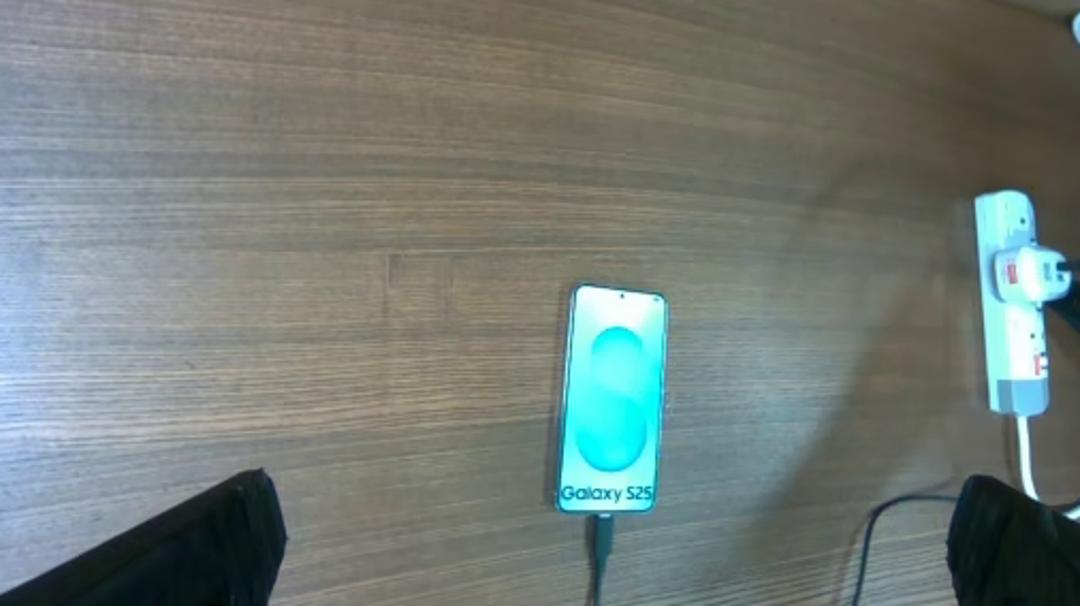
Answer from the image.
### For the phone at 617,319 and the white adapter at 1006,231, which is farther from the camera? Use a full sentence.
In terms of distance to the camera, between the phone at 617,319 and the white adapter at 1006,231 the larger belongs to the white adapter.

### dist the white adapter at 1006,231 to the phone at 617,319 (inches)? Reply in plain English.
Straight-line distance, the white adapter at 1006,231 to the phone at 617,319: 15.5 inches.

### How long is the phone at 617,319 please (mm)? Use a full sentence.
The estimate for the length of the phone at 617,319 is 144 millimetres.

